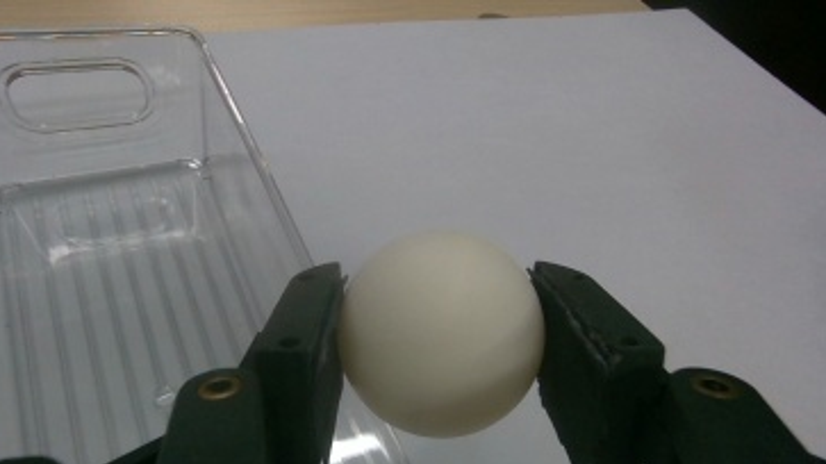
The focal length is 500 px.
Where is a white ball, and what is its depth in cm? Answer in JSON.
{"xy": [440, 321], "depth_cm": 7.0}
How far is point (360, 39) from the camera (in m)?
0.36
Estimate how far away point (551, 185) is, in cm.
31.9
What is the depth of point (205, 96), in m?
0.23
